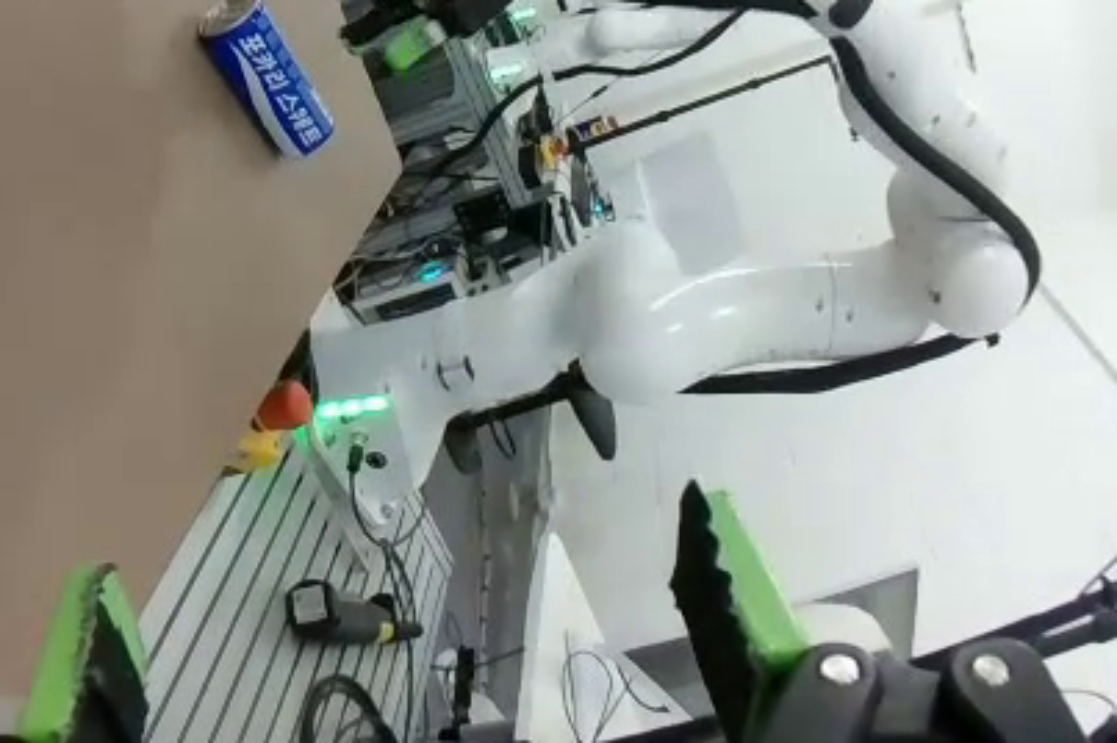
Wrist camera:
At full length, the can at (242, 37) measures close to 14.2 centimetres.
